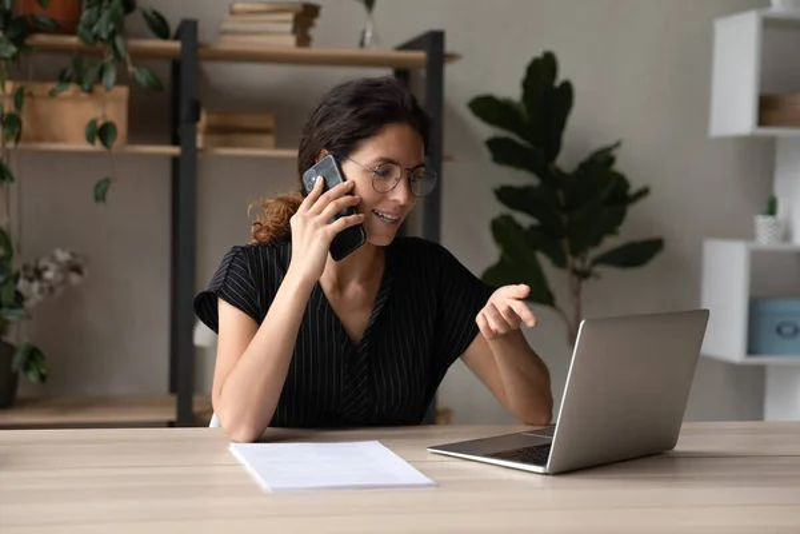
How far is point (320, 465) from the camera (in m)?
1.729
